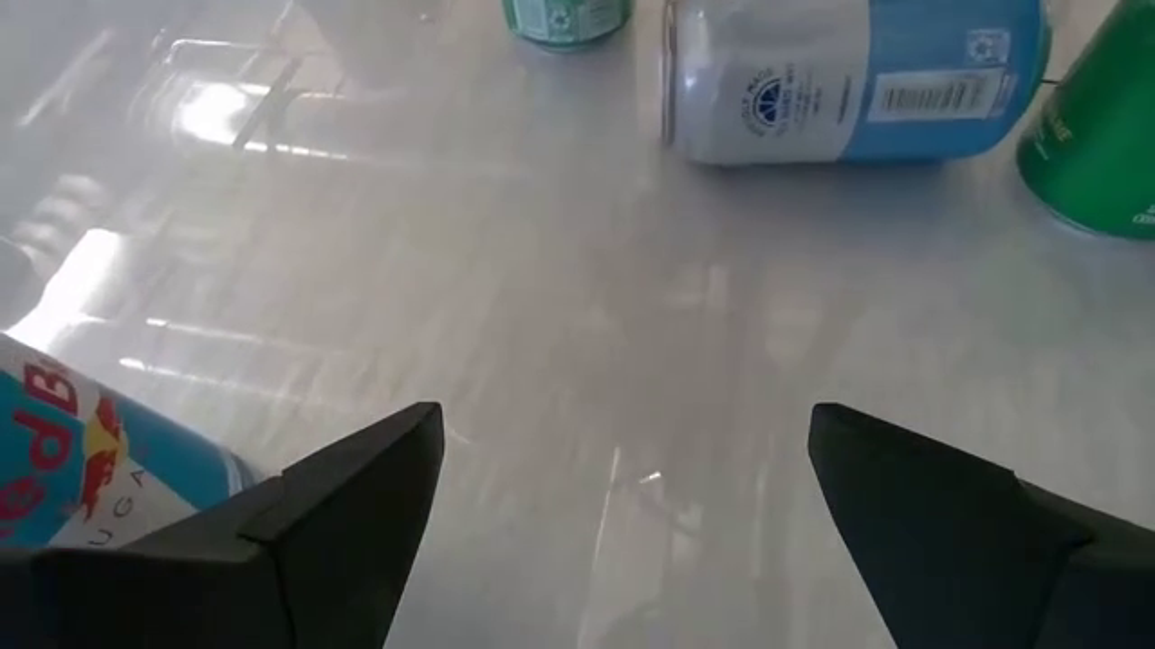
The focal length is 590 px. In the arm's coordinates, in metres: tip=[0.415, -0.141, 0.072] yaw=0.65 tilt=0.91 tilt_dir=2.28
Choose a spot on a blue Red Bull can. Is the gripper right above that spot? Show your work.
Blue Red Bull can: at (91, 458)
Where the gripper would land: (636, 529)
Gap right in the picture ≈ -0.117 m
Gap up in the picture ≈ 0.001 m
Picture right, in the arm's axes = (cos(yaw), sin(yaw)) = (cos(0.65), sin(0.65)) = (0.796, 0.605)
Picture up, in the arm's axes = (-sin(yaw), cos(yaw)) = (-0.605, 0.796)
Move = gap right × picture right + gap up × picture up = -0.117 × (0.796, 0.605) + 0.001 × (-0.605, 0.796) = (-0.094, -0.070) m
Target = tip + move = (0.415, -0.141) + (-0.094, -0.070) = (0.321, -0.211) m
Length of the move = √((-0.094)² + (-0.070)²) = 0.117 m
Lined up (within 0.02 m)? 0.117 ≥ 0.02, so no
